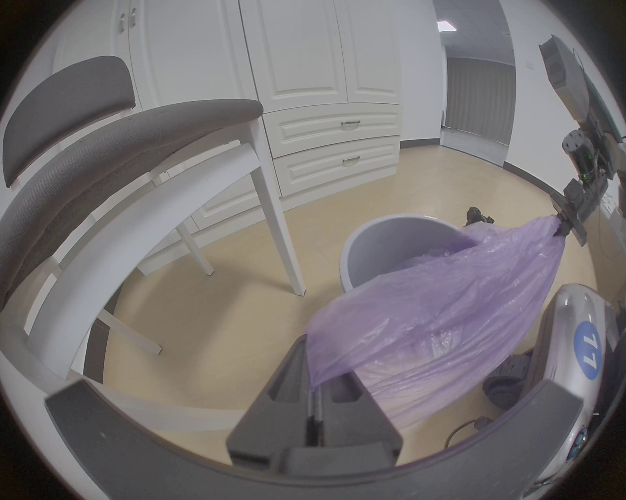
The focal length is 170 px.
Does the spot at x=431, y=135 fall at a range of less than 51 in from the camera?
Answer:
no
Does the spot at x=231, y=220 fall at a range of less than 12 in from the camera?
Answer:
no
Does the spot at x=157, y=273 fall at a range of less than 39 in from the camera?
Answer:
yes
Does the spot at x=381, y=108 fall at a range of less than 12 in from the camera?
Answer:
no
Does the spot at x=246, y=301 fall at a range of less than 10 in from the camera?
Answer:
no
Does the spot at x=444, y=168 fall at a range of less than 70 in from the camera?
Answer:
yes
